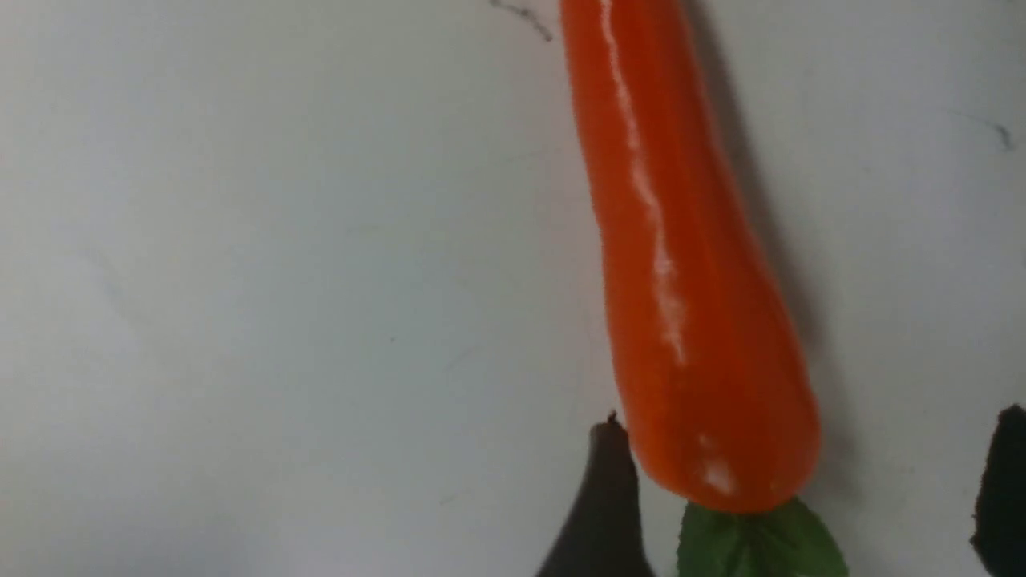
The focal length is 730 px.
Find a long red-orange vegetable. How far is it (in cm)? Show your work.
Position in the image: (680, 281)
Edges: (603, 271), (750, 232)
Span in the image = √((750 − 603)² + (271 − 232)²) = 152 px
True span ≈ 3.3 cm
Distance = focal length × true span / span in the image = 730 × 3.3 / 152 = 15.8 cm
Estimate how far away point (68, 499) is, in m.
0.181
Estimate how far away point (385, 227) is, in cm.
17.6
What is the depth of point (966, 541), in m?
0.197
